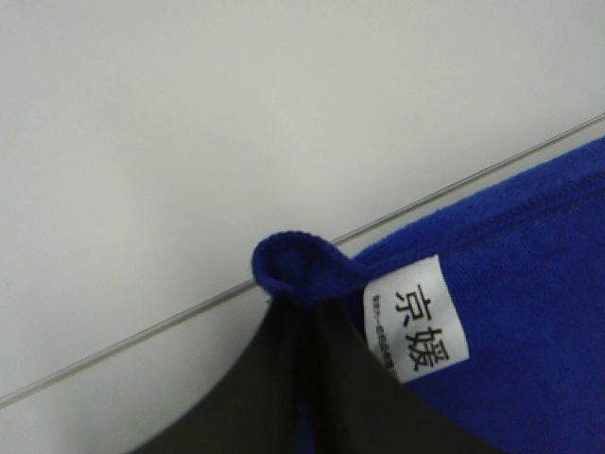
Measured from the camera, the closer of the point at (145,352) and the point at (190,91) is the point at (145,352).
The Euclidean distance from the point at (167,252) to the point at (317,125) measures 10.6 centimeters.
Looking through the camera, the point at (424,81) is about 27.8 centimeters away.
